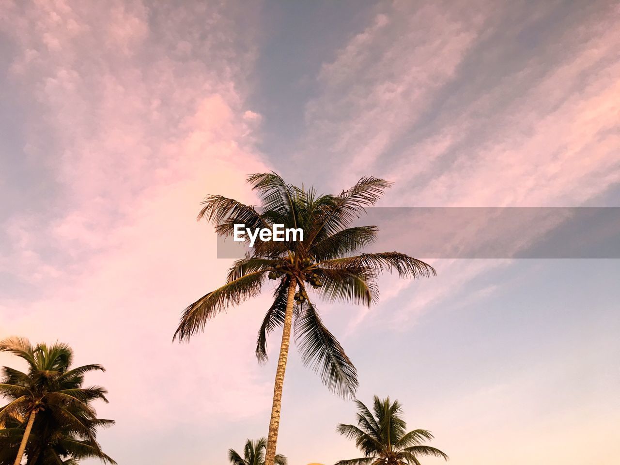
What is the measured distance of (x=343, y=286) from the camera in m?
14.3

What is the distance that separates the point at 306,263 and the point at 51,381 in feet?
59.7

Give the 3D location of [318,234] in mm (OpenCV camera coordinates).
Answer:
(309, 62, 14508)

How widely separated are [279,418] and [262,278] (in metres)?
4.55

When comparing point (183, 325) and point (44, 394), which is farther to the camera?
point (44, 394)

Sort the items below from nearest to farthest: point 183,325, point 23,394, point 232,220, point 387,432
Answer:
point 183,325 < point 232,220 < point 23,394 < point 387,432

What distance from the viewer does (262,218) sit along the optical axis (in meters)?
14.4

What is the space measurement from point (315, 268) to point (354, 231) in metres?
2.08

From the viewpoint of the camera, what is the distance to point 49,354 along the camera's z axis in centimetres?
2353

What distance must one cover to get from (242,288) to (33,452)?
20.4 meters

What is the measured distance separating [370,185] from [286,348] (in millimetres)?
6306

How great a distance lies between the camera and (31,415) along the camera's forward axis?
21.0 meters

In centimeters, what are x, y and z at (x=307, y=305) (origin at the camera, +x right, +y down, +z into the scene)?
(-8, 260, 1416)

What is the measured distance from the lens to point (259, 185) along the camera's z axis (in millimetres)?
14266

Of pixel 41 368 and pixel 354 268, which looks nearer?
pixel 354 268

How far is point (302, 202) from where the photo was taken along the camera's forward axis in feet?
48.3

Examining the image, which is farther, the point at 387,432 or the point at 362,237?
the point at 387,432

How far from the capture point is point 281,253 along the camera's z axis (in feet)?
46.7

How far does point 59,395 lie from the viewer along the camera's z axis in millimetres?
21266

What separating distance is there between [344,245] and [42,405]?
19.2 m

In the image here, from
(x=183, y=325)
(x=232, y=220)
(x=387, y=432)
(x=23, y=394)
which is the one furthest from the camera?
(x=387, y=432)

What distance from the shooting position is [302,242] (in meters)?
14.0

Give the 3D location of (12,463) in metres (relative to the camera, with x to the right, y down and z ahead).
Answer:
(-17.51, 13.58, 23.38)
